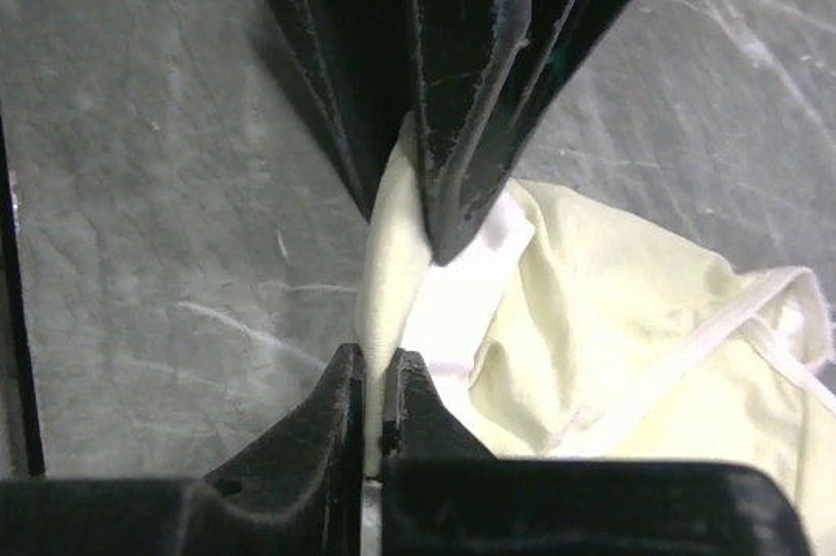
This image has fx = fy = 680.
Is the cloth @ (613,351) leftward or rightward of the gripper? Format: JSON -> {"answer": "right"}
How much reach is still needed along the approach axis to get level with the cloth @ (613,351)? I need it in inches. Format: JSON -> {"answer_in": 1.1}
